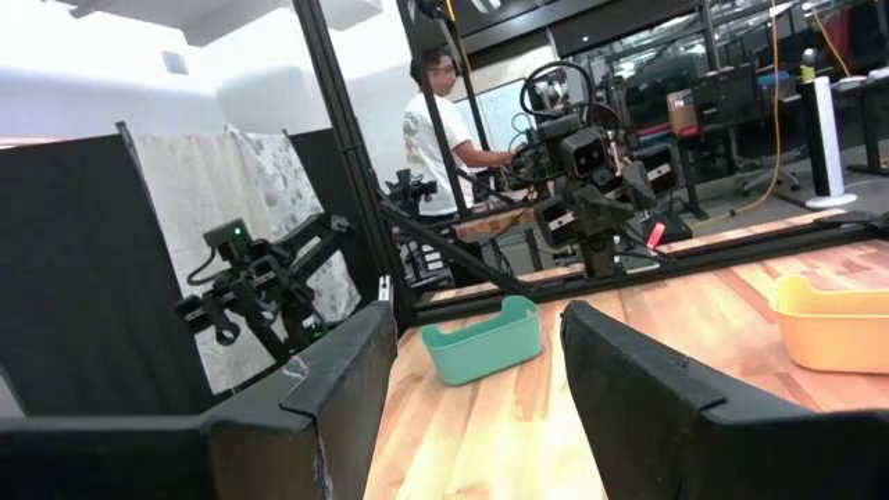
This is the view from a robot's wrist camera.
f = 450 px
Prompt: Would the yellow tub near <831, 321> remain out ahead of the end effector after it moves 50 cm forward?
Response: Nope

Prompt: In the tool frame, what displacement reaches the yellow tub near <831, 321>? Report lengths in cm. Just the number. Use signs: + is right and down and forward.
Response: 30.9, 13.2, 22.8

